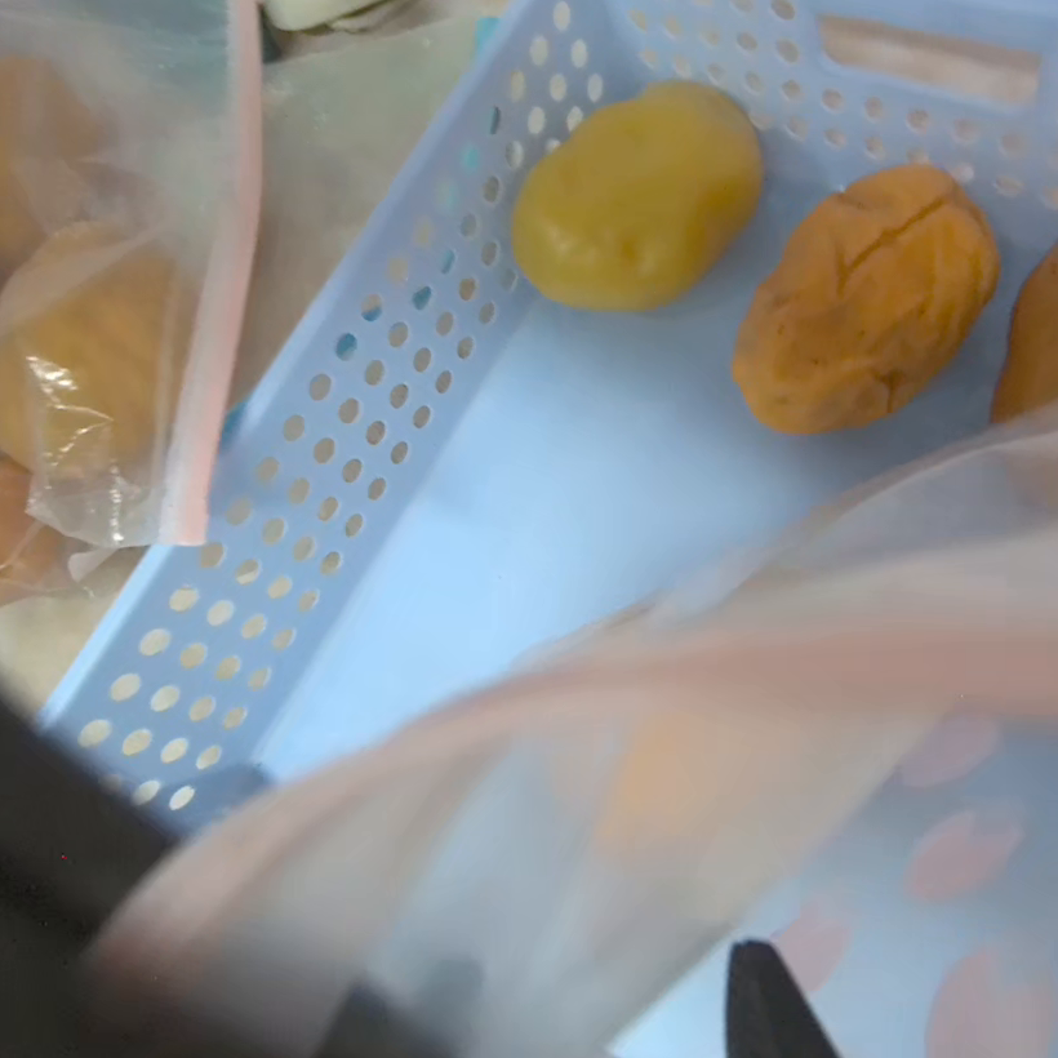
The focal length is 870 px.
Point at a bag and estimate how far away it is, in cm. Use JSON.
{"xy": [62, 367], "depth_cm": 26.8}
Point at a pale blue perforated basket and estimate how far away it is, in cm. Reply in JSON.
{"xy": [493, 458], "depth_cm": 32.5}
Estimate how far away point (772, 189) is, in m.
0.325
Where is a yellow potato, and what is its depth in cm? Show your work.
Location: (630, 210)
Opposite edges: (541, 291), (742, 111)
Apparent size = √((742 - 541)² + (291 - 111)²) = 270 px
True size ≈ 8.8 cm
Depth = focal length × true size / apparent size = 870 × 8.8 / 270 = 28.4 cm
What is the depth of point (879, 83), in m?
0.275
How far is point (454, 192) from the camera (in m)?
0.289
